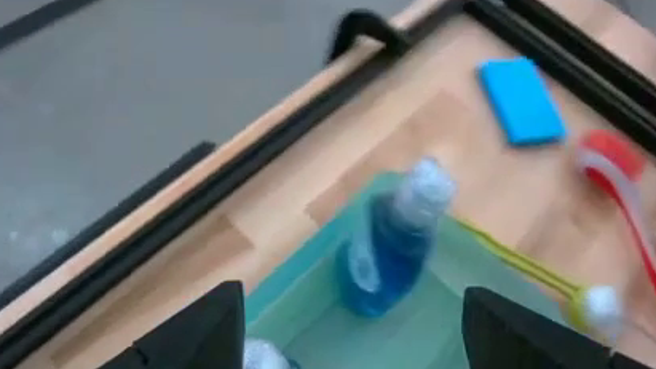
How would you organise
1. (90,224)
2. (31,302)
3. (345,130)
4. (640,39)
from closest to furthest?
(31,302) → (345,130) → (640,39) → (90,224)

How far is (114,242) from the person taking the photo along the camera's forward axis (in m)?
0.40

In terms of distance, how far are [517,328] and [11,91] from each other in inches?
65.36

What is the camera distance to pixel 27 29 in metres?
1.55

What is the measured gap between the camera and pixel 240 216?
44.8cm

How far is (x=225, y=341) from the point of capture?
8.5 cm

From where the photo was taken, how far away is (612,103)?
0.58 metres

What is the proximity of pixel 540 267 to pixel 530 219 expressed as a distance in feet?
0.21

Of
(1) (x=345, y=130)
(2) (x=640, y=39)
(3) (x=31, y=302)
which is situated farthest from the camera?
(2) (x=640, y=39)

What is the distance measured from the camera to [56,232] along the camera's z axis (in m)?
1.26

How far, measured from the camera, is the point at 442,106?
0.56m

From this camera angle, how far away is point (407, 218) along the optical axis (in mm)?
314

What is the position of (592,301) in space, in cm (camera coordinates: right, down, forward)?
(22.2, 9.8, 43.2)

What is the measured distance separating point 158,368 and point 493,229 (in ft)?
1.52

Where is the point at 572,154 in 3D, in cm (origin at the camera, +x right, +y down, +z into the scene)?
(25.9, -3.2, 55.7)

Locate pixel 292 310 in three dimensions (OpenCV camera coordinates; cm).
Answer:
(-2.8, 10.3, 41.5)

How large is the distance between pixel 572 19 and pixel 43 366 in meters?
0.68

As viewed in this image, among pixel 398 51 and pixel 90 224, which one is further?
pixel 90 224

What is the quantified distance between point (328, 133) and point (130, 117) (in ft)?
3.66

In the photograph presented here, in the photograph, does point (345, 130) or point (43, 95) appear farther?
point (43, 95)

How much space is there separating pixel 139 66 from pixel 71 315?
1325 mm

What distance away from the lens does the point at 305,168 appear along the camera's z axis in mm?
486
